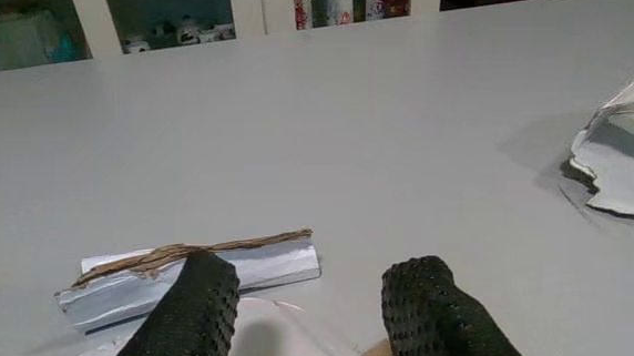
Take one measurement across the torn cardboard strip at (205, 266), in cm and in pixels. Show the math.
True size: about 9.9 cm
Edge pixels: (58, 302), (311, 241)
Apparent size = sqrt((311 - 58)^2 + (302 - 241)^2) = 260 px
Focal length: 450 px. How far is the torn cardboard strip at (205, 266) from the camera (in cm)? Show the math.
Depth = focal length * true size / apparent size = 450 * 9.9 / 260 = 17.1 cm
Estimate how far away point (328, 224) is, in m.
0.200
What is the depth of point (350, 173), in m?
0.235
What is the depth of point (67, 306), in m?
0.169
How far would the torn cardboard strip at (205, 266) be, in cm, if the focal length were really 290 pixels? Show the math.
Depth = focal length * true size / apparent size = 290 * 9.9 / 260 = 11.0 cm
